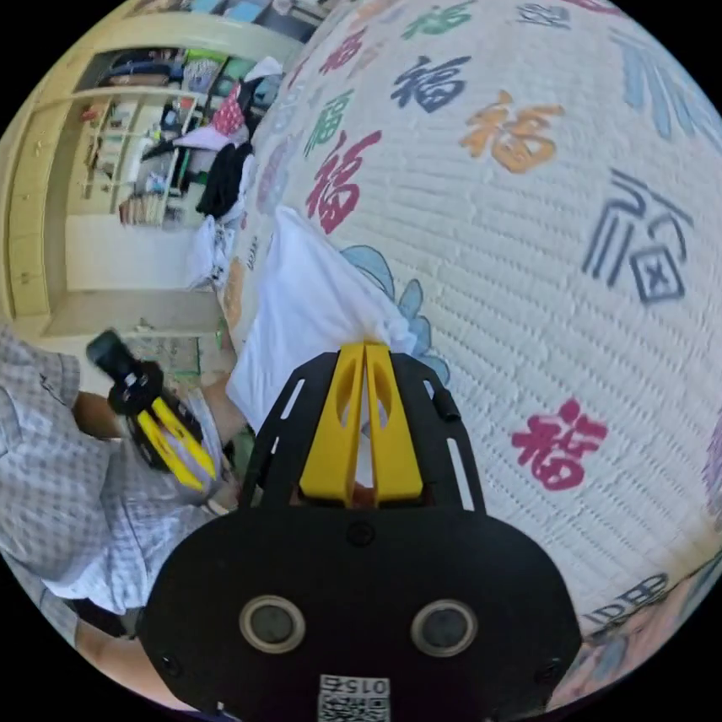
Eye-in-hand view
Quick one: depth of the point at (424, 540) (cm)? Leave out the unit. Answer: 4.4
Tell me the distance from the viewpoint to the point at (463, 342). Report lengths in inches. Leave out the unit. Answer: 4.6
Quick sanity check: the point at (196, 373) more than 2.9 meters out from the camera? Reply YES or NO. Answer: NO
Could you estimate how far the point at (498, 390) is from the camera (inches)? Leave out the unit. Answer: 4.1
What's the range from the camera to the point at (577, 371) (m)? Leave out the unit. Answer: 0.075
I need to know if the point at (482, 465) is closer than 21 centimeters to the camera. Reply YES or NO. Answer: YES
